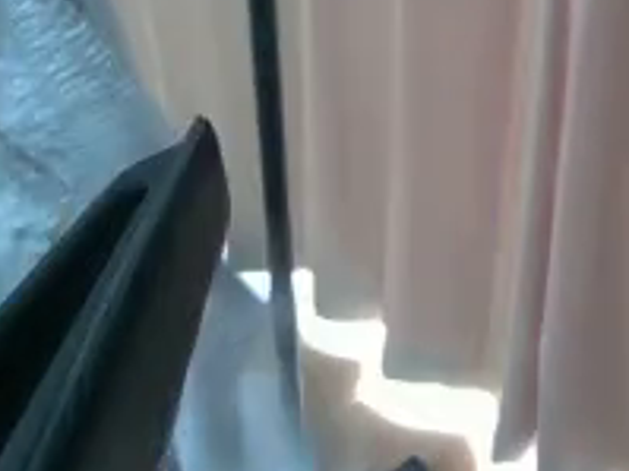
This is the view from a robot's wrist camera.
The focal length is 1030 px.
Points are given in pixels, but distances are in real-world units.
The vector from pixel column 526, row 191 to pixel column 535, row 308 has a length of 0.155 m.
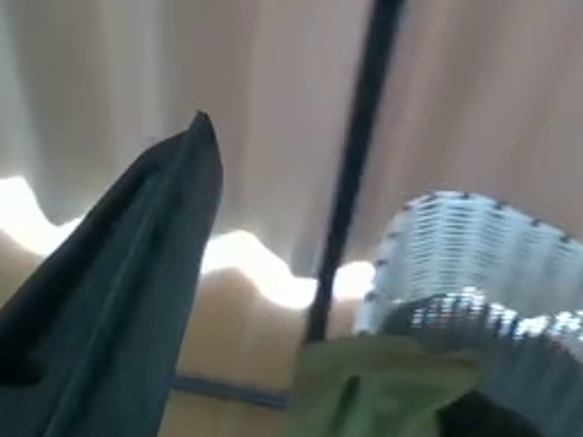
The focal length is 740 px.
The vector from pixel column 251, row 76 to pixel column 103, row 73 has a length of 0.181 m.
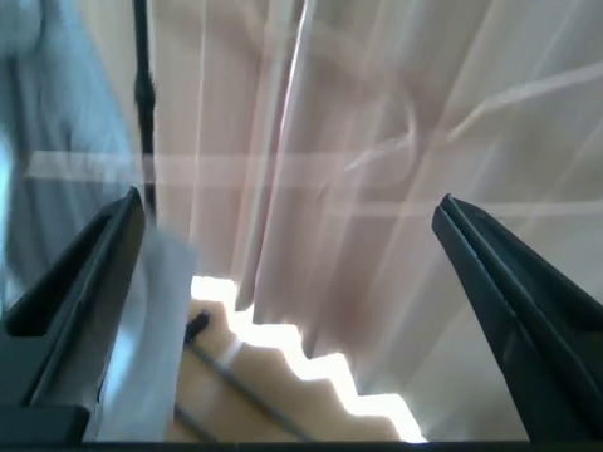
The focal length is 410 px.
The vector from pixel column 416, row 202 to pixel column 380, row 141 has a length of 0.142 m.
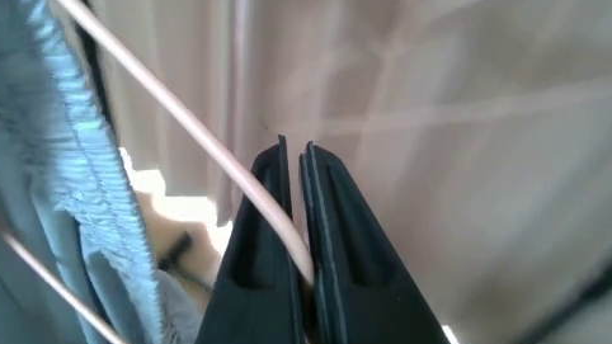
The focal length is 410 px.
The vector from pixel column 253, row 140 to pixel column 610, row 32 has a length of 0.646 m.
